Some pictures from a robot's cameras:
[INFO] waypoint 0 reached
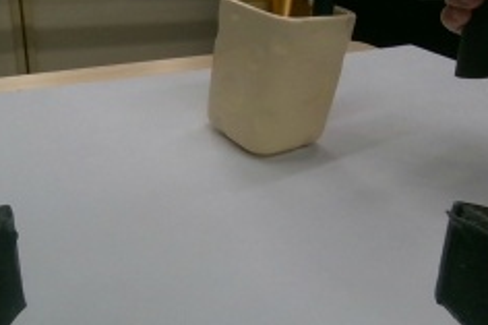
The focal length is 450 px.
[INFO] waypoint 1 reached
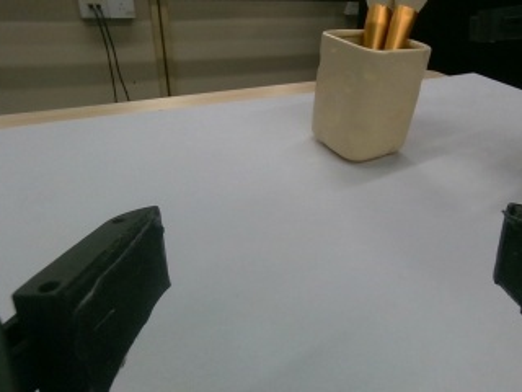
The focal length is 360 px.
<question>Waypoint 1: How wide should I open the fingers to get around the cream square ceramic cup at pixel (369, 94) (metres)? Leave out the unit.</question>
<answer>0.095</answer>
